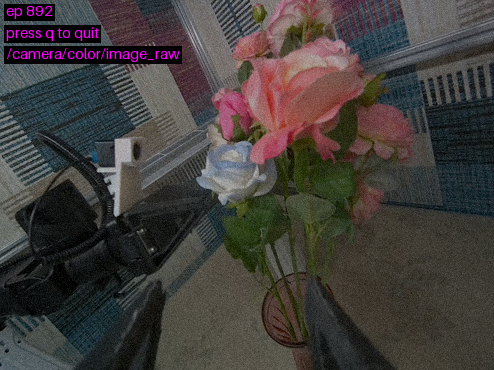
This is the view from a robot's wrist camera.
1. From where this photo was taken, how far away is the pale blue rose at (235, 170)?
9.3 inches
